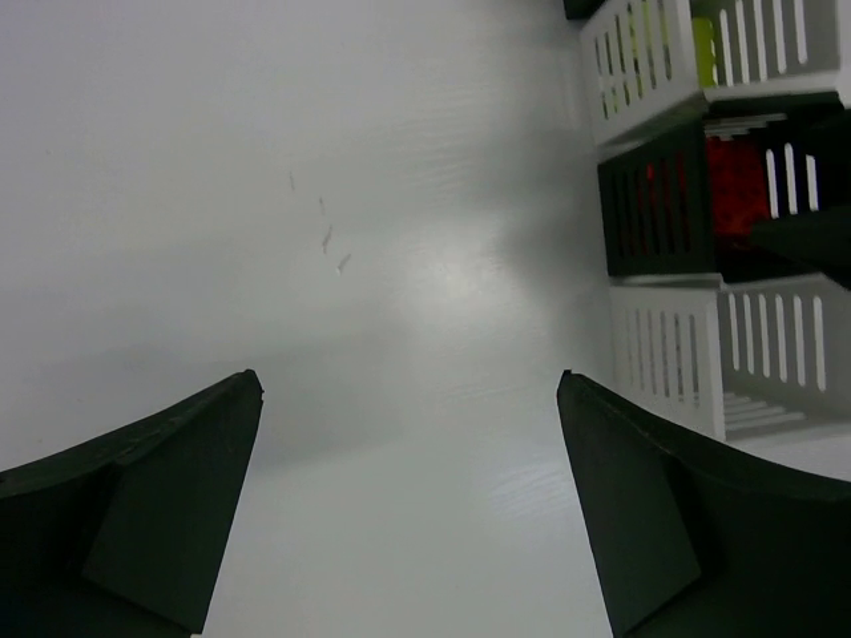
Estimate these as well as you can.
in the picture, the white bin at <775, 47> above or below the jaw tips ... above
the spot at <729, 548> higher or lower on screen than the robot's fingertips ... lower
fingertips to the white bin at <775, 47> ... 28.4 cm
